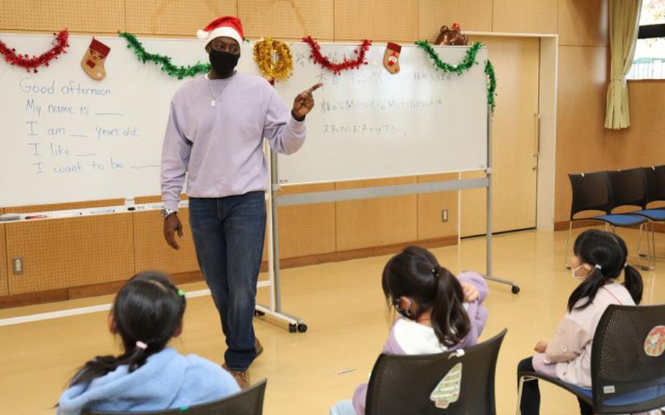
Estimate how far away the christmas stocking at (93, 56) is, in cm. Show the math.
Edge pixels: (105, 44), (89, 77)
Physical span ≈ 20.6 cm
Span in pixels = √((105 − 89)² + (77 − 44)²) = 37 px
Focal length ≈ 770 px
Depth = focal length × physical span / span in pixels = 770 × 20.6 / 37 = 428.7 cm
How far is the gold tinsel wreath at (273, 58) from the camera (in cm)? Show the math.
Edge pixels: (272, 38), (272, 83)
Physical span ≈ 27.8 cm
Span in pixels = 83 − 38 = 45 px
Depth = focal length × physical span / span in pixels = 770 × 27.8 / 45 = 475.7 cm
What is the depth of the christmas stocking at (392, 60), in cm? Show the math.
Edge pixels: (393, 42), (390, 74)
Physical span ≈ 22.1 cm
Span in pixels = √((393 − 390)² + (74 − 42)²) = 32 px
Depth = focal length × physical span / span in pixels = 770 × 22.1 / 32 = 531.8 cm
